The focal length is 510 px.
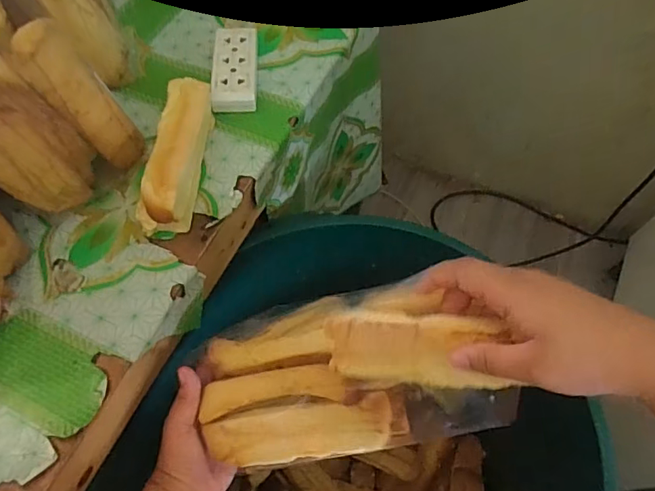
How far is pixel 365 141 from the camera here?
2.437ft

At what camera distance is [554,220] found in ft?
3.806

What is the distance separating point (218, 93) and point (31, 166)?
7.22 inches

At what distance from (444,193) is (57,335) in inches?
38.59

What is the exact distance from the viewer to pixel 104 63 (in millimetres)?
506

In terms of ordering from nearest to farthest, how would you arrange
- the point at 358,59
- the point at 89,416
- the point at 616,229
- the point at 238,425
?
the point at 89,416 < the point at 238,425 < the point at 358,59 < the point at 616,229

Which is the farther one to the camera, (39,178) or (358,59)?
(358,59)

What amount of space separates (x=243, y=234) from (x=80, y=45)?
0.230 m

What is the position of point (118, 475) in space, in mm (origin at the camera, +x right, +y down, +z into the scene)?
(-172, 189, 419)

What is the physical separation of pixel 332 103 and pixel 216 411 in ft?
1.186

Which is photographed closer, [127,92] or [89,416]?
[89,416]

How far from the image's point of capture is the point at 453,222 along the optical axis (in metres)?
1.151

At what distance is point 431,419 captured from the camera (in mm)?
693

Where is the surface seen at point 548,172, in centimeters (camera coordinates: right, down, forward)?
(47.8, -15.9, 110.1)

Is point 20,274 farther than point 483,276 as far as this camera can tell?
Yes

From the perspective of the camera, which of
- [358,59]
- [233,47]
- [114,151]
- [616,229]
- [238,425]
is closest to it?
[238,425]

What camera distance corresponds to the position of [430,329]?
1.023ft

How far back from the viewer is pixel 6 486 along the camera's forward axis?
33.4 cm

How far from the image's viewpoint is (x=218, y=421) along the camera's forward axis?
40.6 cm

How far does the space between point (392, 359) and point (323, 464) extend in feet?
1.392

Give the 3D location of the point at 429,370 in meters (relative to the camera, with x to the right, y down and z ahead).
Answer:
(0.063, 0.078, 0.316)

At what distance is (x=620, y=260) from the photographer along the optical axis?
1075 mm

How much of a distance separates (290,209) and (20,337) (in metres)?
0.311
